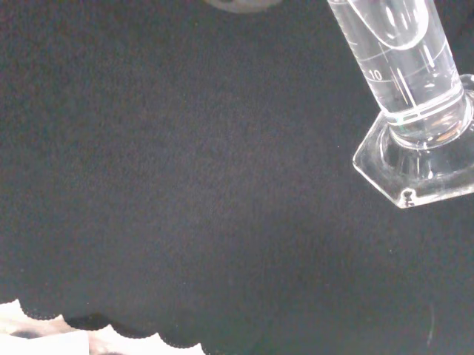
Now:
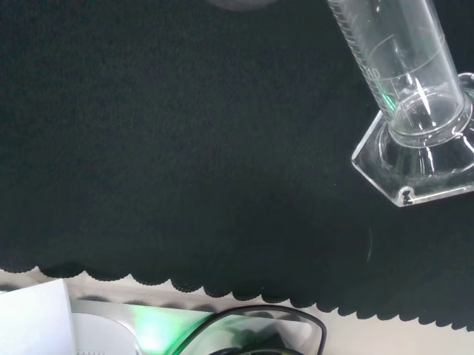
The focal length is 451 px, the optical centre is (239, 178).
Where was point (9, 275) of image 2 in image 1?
[33, 322]
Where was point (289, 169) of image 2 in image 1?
[337, 229]
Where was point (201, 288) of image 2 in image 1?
out of view
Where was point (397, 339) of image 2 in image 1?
out of view
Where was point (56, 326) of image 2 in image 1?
out of view
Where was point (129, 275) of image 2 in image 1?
[157, 334]
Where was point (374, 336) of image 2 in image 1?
out of view
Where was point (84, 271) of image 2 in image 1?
[109, 325]
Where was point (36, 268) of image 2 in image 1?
[60, 316]
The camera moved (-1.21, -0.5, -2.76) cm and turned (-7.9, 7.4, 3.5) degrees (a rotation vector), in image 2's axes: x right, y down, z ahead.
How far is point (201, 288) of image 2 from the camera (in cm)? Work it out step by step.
Match in image 1: out of view, so can't triangulate
Depth ~ 43.2 cm
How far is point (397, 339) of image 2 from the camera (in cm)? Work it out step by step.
Match in image 1: out of view, so can't triangulate
Depth ~ 60.4 cm
